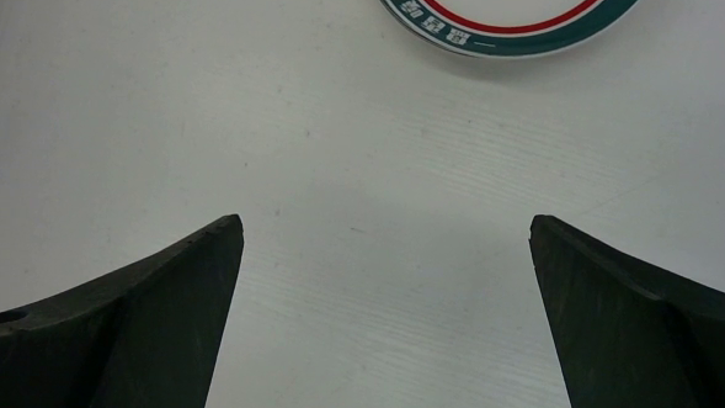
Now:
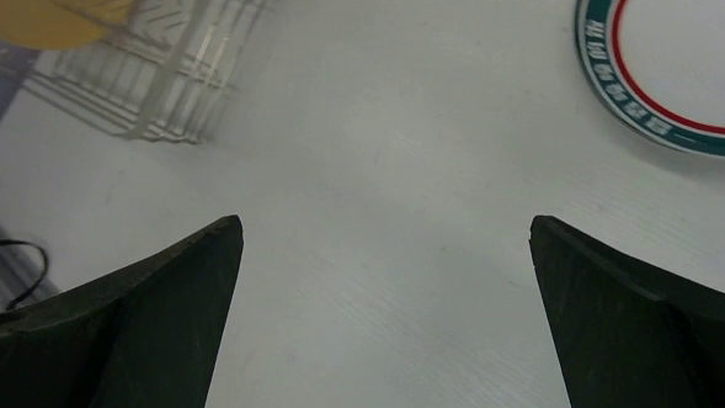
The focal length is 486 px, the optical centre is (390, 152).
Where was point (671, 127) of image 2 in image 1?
[469, 35]
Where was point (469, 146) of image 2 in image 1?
[279, 97]
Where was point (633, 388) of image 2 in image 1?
on the gripper
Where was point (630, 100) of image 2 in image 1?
[427, 15]
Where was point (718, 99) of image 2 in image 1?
out of view
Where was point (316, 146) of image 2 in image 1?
[107, 135]
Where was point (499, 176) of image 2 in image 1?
[317, 123]
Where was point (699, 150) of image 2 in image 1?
[498, 53]
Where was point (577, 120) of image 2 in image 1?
[384, 45]
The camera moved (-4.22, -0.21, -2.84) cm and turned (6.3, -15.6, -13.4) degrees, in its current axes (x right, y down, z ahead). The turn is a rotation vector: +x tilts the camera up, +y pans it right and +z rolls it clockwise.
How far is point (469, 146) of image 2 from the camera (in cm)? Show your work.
Match in image 1: (279, 97)
Lens distortion: small
Corrected for the turn = (279, 97) rotated by (-6.3, 15.6, 13.4) degrees = (422, 143)
Shift in x = 422 - 469 = -47 px
Pixels from centre = 422 - 390 = 32 px
Depth = (focal length * move right - pixels from centre * move ahead) / shift = (486 * (-4.22) - 32 * (-2.84)) / (-47) = (-2050.92 - (-90.88)) / (-47) = -1960.04 / (-47) = 41.7 cm
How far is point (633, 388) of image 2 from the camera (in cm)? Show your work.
Match in image 1: it moves with the camera, so can't triangulate
Estimated depth ~ 8.7 cm
